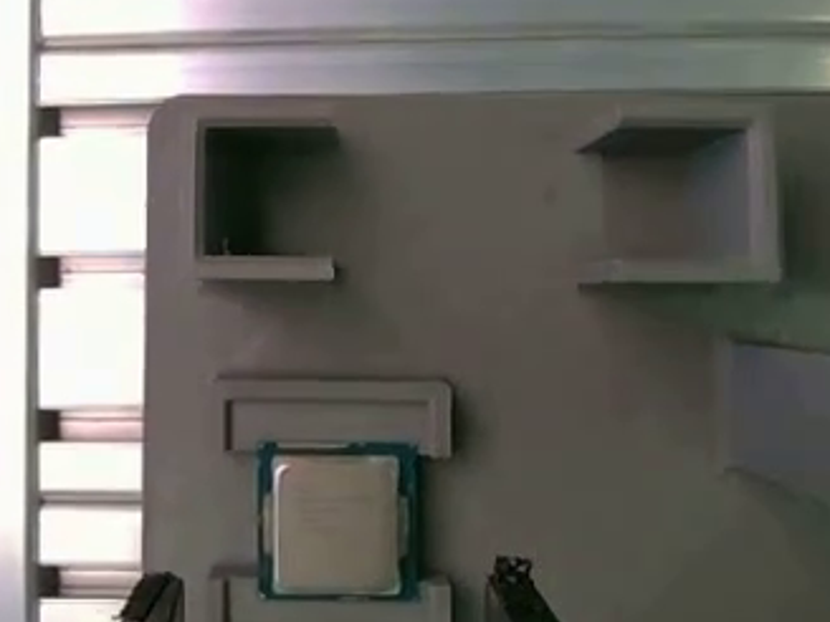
Query: Do you know how wide the small square silvery-topped cpu located at (337, 504) is? Give it in centimetres.
Result: about 3.6cm
Query: Find the depth of the grey plastic holder block located at (264, 410). Give it in centimetres.
Result: about 24.2cm
